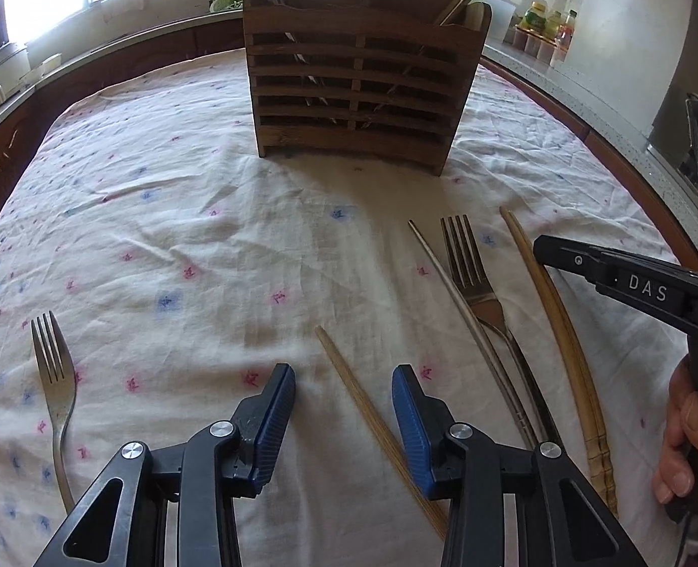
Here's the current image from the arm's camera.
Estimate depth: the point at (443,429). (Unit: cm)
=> Around 7.7 cm.
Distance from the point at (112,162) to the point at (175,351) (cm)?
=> Around 21.4 cm.
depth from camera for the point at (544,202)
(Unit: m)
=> Around 0.222 m.
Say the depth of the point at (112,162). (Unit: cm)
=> Around 20.6 cm.
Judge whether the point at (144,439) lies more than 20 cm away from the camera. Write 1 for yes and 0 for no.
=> 0
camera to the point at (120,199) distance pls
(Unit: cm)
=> Around 17.6 cm.
